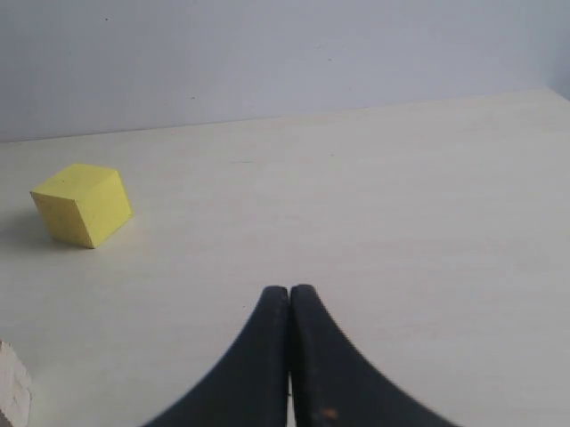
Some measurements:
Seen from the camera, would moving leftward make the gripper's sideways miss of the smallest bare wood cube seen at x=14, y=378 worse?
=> no
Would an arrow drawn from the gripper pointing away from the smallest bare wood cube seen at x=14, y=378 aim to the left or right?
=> right
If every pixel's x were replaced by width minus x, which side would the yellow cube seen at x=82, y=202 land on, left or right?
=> right
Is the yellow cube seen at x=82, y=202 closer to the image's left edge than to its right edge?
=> yes
